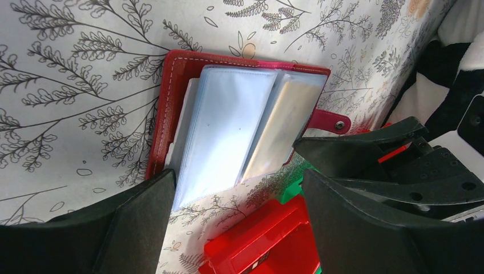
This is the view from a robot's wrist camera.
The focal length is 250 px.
> Quick sanity check: is the dark red folding card holder at (185, 62) closer than 20 centimeters to the end effector tips?
Yes.
